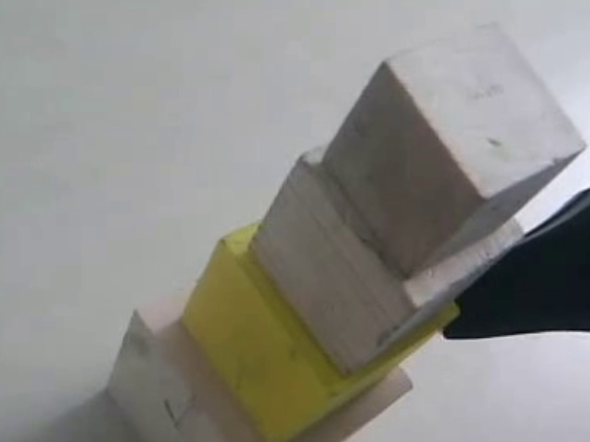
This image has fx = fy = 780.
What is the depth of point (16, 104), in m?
0.38
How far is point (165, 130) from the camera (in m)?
0.41
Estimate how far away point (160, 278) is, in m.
0.37
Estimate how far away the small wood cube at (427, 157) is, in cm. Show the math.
Real span: about 5.3 cm
Endpoints: (358, 209), (536, 75)
Span in pixels = sqrt((536 - 358)^2 + (209 - 75)^2) = 223 px
Distance from the camera = focal length * real span / span in pixels = 780 * 5.3 / 223 = 18.5 cm
